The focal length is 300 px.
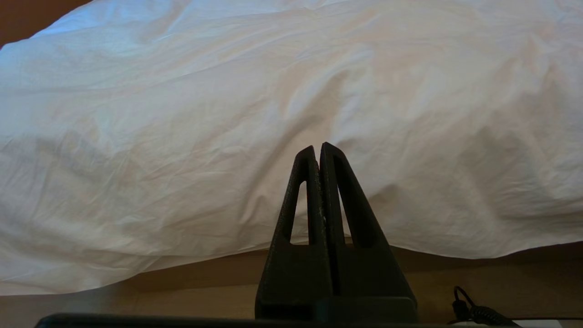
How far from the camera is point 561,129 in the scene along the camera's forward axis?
0.382 m

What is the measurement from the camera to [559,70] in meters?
0.388

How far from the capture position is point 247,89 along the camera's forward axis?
15.47 inches

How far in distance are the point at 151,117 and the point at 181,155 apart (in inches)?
2.64

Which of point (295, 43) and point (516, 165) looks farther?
point (295, 43)

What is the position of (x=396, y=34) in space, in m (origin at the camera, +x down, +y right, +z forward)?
(-0.217, 0.171, 0.487)

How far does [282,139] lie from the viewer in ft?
1.232

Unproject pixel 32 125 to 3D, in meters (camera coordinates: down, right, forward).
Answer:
(-0.054, -0.347, 0.395)

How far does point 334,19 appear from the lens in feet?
1.758

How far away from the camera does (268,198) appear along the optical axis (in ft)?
1.304

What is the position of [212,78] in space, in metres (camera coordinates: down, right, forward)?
(-0.124, -0.112, 0.420)

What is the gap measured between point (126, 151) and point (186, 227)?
0.125 meters

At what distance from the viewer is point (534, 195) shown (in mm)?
394

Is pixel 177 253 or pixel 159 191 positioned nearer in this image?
pixel 159 191

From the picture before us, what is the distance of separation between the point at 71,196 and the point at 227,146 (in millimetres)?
226

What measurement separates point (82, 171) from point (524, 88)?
1.892 ft

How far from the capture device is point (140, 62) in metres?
0.497

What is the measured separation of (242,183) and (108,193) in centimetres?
18.3

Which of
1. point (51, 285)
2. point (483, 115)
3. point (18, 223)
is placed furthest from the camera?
point (51, 285)

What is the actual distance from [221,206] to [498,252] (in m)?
0.400

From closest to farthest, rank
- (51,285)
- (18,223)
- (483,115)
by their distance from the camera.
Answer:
1. (483,115)
2. (18,223)
3. (51,285)

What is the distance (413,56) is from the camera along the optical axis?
16.22 inches

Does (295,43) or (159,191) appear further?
(295,43)
